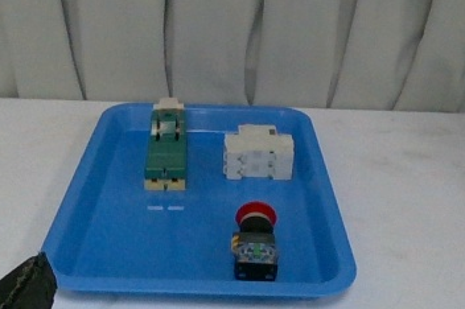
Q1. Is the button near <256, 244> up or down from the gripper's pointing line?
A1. down

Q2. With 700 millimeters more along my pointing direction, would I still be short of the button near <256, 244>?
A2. no

